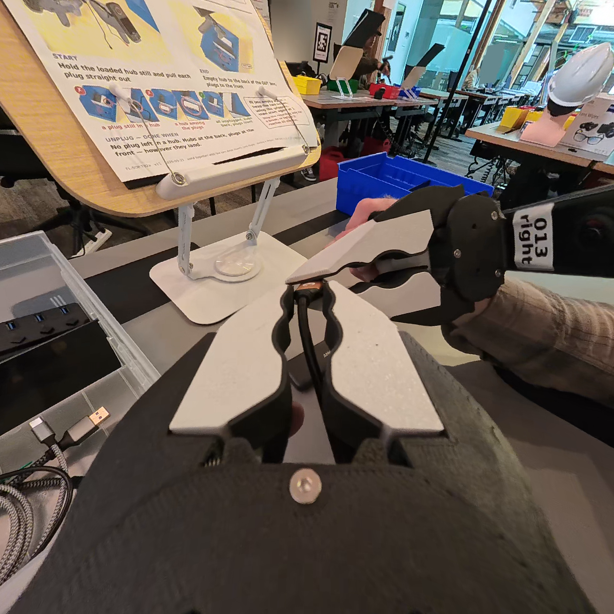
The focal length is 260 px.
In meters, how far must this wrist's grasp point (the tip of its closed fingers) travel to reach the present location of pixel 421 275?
0.079

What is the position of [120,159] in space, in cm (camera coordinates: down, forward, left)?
(-12.5, 21.8, 15.8)

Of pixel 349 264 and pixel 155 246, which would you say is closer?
pixel 349 264

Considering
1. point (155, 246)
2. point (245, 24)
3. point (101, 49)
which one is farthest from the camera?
point (155, 246)

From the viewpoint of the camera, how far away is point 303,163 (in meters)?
0.376

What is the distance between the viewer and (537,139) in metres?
1.388

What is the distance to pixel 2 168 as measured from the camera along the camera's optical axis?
1075 mm

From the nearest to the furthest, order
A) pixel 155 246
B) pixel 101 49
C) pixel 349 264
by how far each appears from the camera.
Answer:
pixel 349 264, pixel 101 49, pixel 155 246

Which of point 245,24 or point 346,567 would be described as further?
point 245,24

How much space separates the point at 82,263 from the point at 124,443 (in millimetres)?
477

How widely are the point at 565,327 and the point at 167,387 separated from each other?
0.334m

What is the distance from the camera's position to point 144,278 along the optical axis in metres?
0.396

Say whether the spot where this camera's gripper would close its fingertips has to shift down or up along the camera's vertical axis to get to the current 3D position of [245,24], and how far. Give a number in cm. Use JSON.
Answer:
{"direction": "up", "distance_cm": 35.8}

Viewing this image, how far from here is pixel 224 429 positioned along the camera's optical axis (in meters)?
0.062

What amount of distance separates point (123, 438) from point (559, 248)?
21.6 centimetres

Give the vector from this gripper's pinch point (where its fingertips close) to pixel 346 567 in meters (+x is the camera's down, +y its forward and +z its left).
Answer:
(0.051, -0.103, -0.006)

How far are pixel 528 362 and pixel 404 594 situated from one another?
0.321m

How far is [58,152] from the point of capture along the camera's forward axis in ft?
0.653

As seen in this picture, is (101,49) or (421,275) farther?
(101,49)

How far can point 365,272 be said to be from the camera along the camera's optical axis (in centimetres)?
21.0

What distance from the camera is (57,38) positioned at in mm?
207

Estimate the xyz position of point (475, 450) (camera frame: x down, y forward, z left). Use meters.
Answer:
(0.032, 0.058, -0.038)

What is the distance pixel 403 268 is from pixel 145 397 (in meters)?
0.175

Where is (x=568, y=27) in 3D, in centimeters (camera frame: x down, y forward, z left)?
(-504.5, 464.2, -471.6)

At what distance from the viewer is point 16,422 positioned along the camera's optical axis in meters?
0.232

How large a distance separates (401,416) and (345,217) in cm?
60.1

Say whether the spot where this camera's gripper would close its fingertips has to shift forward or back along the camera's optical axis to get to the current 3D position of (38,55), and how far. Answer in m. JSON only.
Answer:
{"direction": "forward", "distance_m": 0.055}
